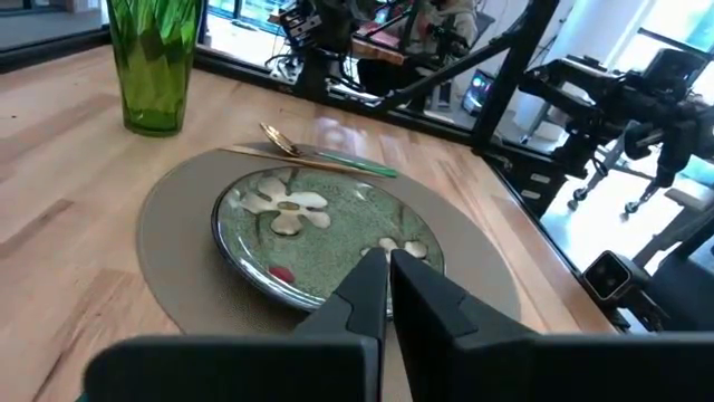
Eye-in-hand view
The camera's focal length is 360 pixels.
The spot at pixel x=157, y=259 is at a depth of 25.7 cm.
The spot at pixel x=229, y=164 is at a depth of 38.5 cm.
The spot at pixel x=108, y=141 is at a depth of 35.6 cm.
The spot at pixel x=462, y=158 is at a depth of 63.3 cm.
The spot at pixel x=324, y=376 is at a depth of 3.5 cm.
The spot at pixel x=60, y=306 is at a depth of 20.9 cm.
